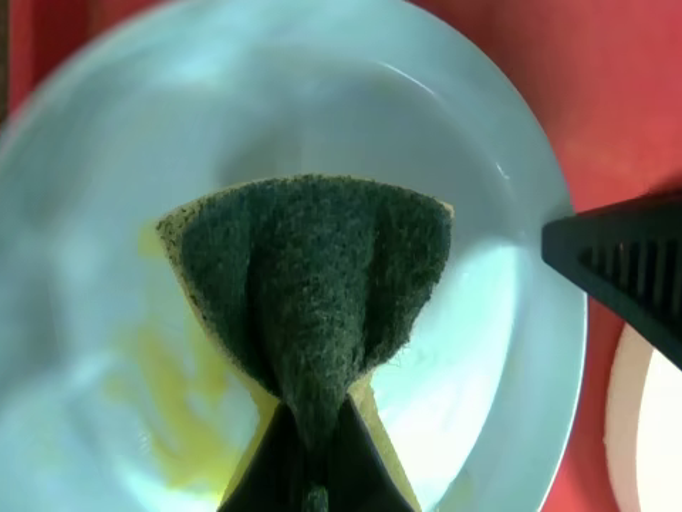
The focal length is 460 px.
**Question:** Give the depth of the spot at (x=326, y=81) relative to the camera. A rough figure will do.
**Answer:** Looks like 0.14 m.

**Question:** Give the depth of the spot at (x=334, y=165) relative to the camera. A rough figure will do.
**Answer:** Looks like 0.14 m.

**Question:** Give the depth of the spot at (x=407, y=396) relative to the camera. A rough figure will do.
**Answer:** Looks like 0.16 m.

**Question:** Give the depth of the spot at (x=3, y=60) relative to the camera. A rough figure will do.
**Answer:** Looks like 0.11 m.

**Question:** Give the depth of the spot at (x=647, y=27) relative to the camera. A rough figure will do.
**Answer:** Looks like 0.20 m.

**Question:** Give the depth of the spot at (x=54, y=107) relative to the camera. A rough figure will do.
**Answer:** Looks like 0.11 m.

